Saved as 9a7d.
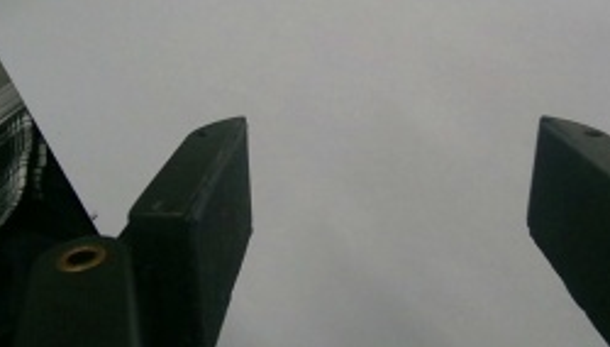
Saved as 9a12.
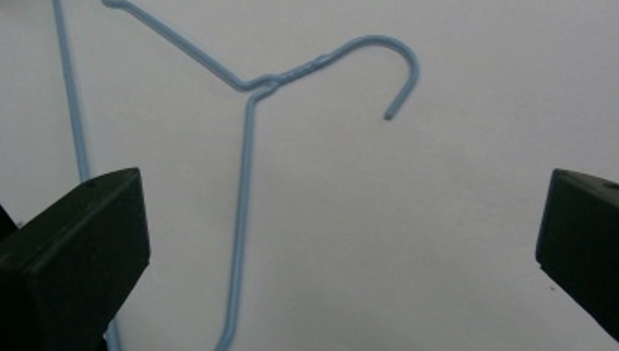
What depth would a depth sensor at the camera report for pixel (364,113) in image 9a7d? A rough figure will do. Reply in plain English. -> The depth of pixel (364,113) in image 9a7d is 23cm.
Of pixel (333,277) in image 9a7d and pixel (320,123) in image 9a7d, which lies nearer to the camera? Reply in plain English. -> Of pixel (333,277) in image 9a7d and pixel (320,123) in image 9a7d, the shallower in depth is pixel (333,277) in image 9a7d.
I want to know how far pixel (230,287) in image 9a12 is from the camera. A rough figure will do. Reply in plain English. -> The depth of pixel (230,287) in image 9a12 is 19cm.
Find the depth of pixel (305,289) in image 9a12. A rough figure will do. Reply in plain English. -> The range from the camera to pixel (305,289) in image 9a12 is 18cm.
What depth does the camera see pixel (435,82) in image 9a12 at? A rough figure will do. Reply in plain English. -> The distance between the lens and pixel (435,82) in image 9a12 is 23cm.
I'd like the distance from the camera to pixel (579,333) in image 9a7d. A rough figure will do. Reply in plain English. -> In camera coordinates, pixel (579,333) in image 9a7d has a depth of 17cm.
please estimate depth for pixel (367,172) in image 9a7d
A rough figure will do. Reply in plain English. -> Relative to the camera, pixel (367,172) in image 9a7d sits at a depth of 22cm.
